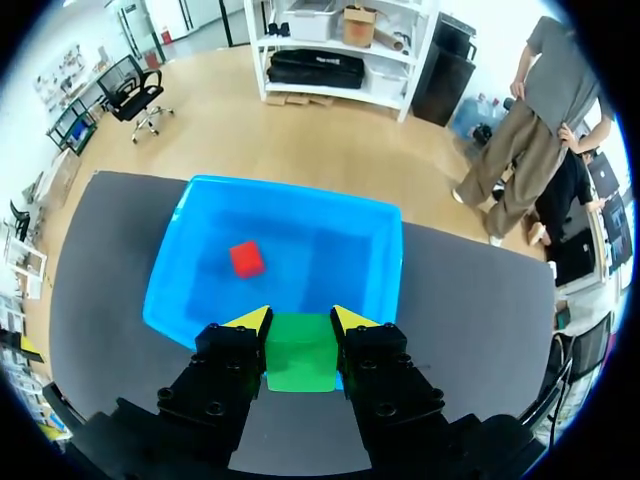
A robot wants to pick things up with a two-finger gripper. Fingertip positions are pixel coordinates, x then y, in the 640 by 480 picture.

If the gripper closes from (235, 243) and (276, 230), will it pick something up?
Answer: No

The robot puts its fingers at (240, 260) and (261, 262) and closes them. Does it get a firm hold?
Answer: No

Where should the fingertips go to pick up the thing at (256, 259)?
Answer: [[230, 269], [272, 255]]

